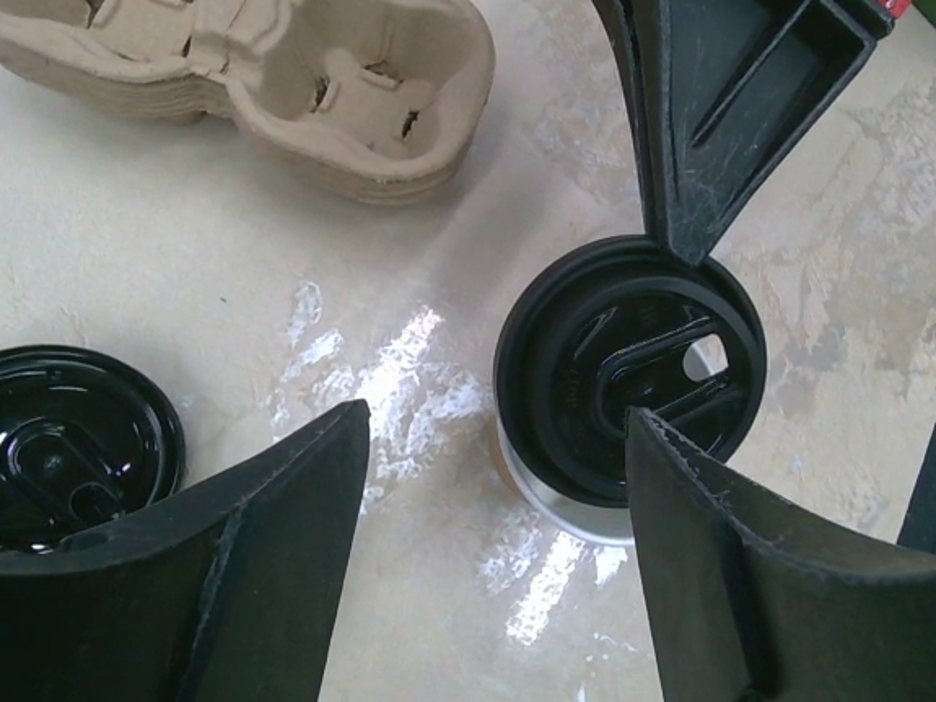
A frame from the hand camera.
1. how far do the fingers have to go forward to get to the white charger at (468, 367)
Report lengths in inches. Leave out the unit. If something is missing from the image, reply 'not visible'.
not visible
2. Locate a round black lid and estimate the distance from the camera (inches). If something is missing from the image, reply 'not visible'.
(632, 368), 7 inches
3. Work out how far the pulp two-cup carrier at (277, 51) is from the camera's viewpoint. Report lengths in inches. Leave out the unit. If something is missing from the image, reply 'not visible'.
11
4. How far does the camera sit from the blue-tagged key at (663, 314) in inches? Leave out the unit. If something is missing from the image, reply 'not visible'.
not visible
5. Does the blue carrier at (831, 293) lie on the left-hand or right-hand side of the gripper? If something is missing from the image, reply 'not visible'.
not visible
